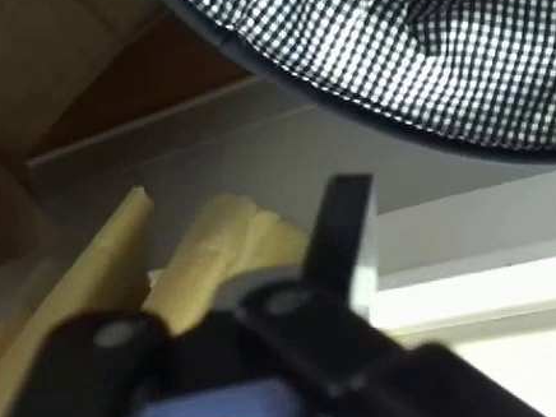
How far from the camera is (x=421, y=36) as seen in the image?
22.40 inches

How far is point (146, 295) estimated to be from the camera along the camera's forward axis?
3.317 ft

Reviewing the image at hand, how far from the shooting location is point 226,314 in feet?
0.393

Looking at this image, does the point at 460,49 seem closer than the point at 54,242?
Yes

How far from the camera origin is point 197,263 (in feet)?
3.069

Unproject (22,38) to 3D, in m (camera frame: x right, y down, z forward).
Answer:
(-0.357, -0.244, 1.399)

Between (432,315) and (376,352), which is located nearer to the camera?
(376,352)

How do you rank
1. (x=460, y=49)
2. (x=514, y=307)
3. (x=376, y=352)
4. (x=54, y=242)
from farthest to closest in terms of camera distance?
(x=54, y=242) > (x=514, y=307) > (x=460, y=49) > (x=376, y=352)

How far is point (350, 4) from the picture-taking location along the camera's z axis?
0.565m

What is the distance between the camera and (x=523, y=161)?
0.579m

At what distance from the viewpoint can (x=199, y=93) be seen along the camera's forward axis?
7.422ft

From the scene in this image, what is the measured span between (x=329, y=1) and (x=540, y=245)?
0.407 meters

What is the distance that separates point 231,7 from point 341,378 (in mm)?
480

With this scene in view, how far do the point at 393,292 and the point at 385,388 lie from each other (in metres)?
0.892

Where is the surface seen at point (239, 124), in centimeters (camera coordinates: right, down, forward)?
(-7.7, -17.6, 198.2)

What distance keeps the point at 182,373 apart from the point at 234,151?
71.18 inches

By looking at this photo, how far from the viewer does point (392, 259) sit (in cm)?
100.6

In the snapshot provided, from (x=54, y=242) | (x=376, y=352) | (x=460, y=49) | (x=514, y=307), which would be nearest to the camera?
(x=376, y=352)

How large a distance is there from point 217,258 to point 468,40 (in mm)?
432

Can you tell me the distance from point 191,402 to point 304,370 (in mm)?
17

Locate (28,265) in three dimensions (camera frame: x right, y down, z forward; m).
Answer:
(-0.337, 0.075, 1.395)

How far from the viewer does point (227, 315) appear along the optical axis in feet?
0.393

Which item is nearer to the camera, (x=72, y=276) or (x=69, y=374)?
(x=69, y=374)
